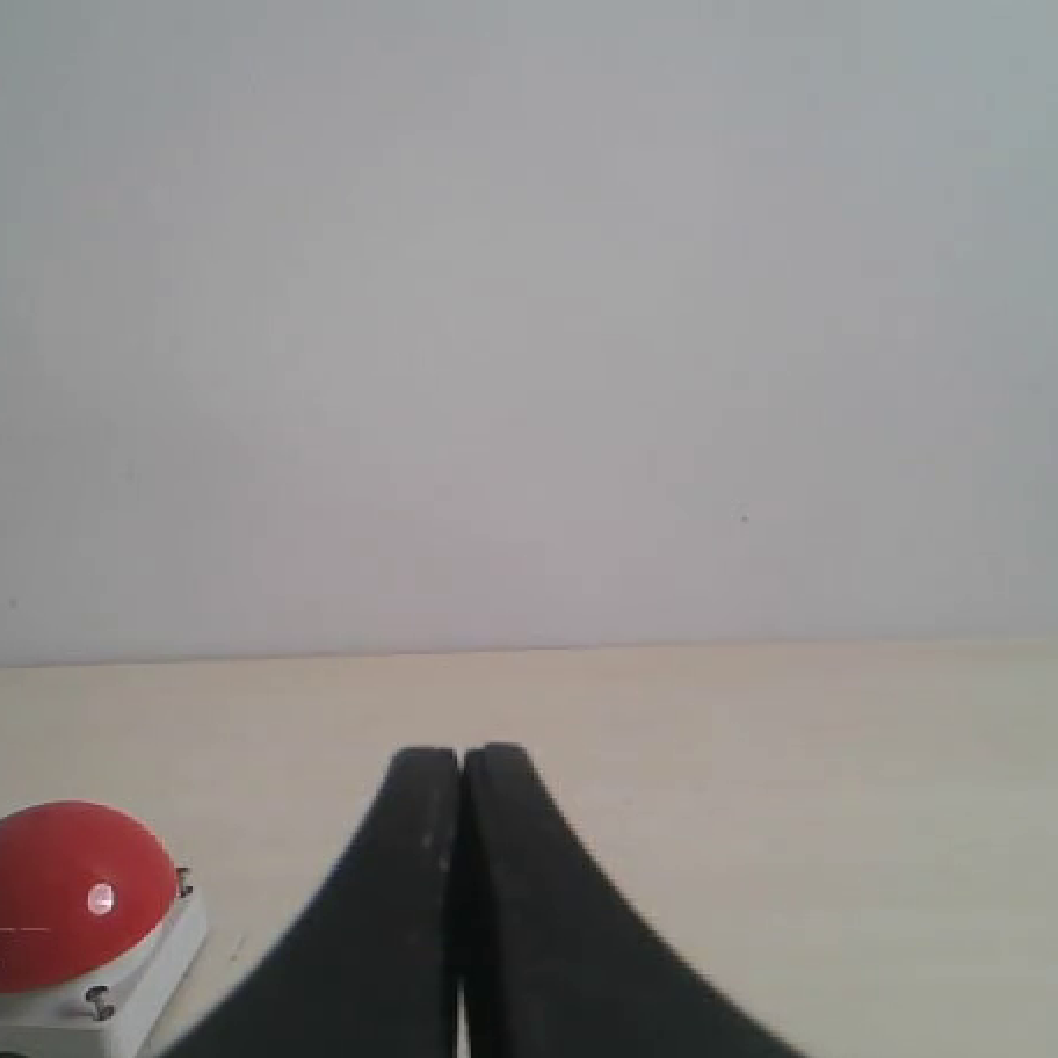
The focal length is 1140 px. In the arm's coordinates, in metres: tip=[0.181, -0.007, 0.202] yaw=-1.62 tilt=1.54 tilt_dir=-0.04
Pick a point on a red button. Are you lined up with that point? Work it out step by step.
Red button: pixel (49, 917)
Going straight down, the gripper lands: below the picture
Offset right in the picture ≈ -0.150 m
Offset up in the picture ≈ 0.217 m
Picture right, in the arm's axes = (cos(yaw), sin(yaw)) = (cos(-1.62), sin(-1.62)) = (-0.049, -0.999)
Picture up, in the arm's axes = (-sin(yaw), cos(yaw)) = (0.999, -0.049)
Move = offset right × picture right + offset up × picture up = -0.150 × (-0.049, -0.999) + 0.217 × (0.999, -0.049) = (0.224, 0.139) m
New position = tip + move = (0.181, -0.007) + (0.224, 0.139) = (0.405, 0.132) m
Length of the move = √(0.224² + 0.139²) = 0.264 m
Lined up (within 0.02 m)? 0.264 ≥ 0.02, so no
